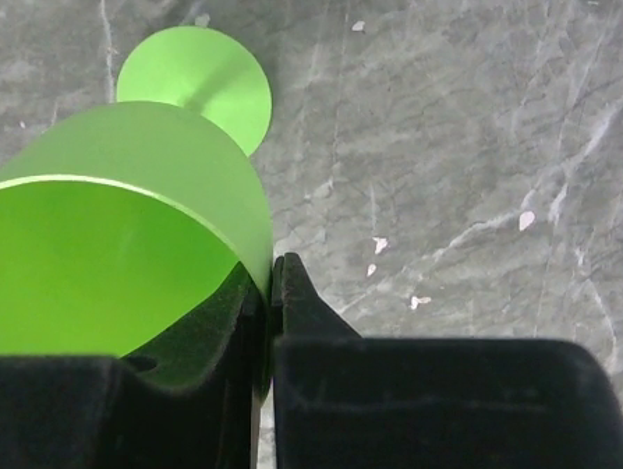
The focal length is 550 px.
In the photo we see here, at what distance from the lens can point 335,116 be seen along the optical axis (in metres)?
0.277

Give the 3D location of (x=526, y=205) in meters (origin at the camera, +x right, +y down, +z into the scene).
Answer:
(0.112, -0.015, 0.289)

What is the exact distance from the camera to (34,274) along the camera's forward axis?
0.545ft

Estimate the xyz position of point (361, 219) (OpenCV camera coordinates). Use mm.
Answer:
(27, -8, 298)

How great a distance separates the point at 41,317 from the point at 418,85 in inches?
7.73

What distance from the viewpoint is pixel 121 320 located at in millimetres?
186

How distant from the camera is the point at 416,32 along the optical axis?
25.8 centimetres

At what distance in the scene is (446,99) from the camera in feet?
0.886

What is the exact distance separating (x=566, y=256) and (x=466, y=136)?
0.088 m

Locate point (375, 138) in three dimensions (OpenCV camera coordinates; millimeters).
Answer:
(33, -49, 280)

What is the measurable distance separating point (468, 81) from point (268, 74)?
9.9cm

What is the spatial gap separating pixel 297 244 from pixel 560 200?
141mm

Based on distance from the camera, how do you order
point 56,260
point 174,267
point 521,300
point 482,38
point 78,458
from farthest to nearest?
point 521,300 → point 482,38 → point 174,267 → point 56,260 → point 78,458

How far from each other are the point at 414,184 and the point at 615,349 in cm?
15.3

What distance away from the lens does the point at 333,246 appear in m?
0.305

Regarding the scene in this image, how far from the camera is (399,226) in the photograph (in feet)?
0.978

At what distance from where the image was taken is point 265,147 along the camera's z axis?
0.935 feet

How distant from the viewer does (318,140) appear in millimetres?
282

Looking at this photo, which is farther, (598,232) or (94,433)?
(598,232)

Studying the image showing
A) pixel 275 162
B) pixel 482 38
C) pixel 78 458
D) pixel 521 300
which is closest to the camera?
pixel 78 458

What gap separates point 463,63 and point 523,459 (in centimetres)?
25.0

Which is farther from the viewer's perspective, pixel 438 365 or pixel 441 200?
pixel 441 200
